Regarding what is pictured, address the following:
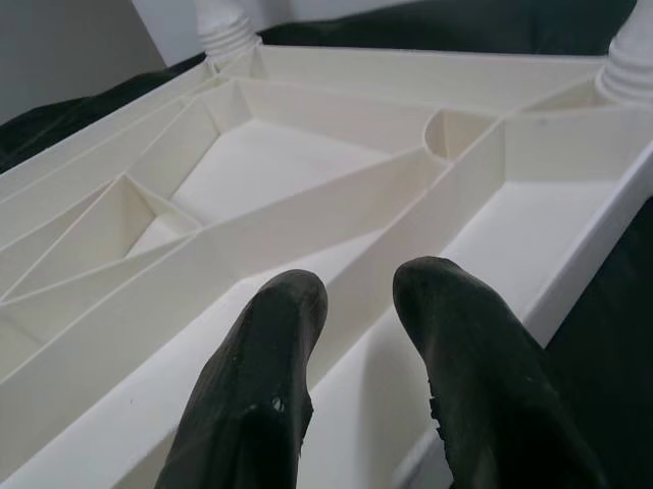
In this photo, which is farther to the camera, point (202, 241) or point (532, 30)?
point (532, 30)

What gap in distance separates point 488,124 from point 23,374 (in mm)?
203

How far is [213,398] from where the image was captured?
60mm

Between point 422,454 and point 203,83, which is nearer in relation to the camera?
point 422,454

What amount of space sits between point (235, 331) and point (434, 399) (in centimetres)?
4.4

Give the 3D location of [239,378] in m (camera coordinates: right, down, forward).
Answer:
(-0.013, 0.021, 0.061)

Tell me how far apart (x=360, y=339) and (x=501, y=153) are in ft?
0.331

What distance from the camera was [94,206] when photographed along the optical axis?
0.224 metres

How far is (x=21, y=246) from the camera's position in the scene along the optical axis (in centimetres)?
21.9

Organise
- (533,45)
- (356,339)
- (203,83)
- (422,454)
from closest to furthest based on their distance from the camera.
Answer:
(422,454) < (356,339) < (533,45) < (203,83)

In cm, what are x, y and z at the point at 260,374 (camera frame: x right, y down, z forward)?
(-1.0, 2.1, 6.2)

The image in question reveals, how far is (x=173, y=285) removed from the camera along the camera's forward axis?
16.7 cm

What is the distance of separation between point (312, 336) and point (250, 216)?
9.8cm

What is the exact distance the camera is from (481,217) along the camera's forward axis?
6.82 inches

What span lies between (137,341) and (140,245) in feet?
0.288

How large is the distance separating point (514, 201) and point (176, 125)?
219 mm

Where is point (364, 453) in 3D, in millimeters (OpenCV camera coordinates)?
(10, 60, 114)

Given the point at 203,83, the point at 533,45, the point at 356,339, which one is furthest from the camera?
the point at 203,83

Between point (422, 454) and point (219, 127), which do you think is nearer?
point (422, 454)

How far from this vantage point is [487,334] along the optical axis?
0.212 feet

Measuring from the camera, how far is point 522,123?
0.170 meters

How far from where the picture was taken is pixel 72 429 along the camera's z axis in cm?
15.5

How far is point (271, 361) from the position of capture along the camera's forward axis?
6.4 centimetres
